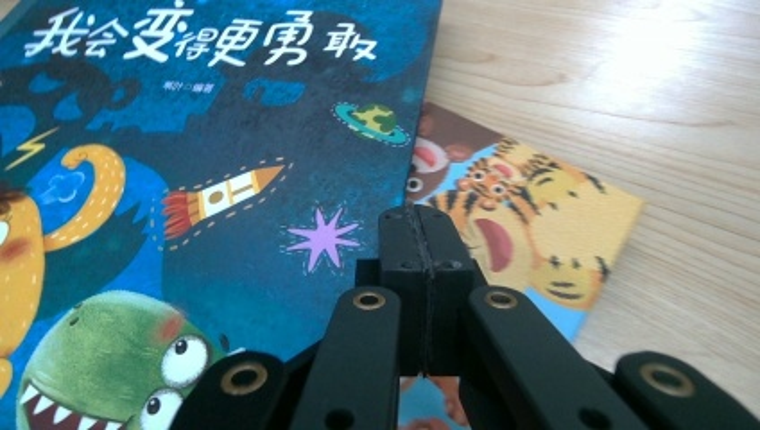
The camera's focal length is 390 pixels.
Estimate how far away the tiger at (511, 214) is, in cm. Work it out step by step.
Real size ≈ 4.8 cm
Opposite edges: (455, 189), (602, 255)
Size in pixels = √((602 − 455)² + (255 − 189)²) = 161 px
Distance = focal length × real size ÷ size in pixels = 390 × 4.8 ÷ 161 = 11.6 cm
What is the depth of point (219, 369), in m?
0.055
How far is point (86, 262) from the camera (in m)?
0.113
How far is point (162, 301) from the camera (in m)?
0.100
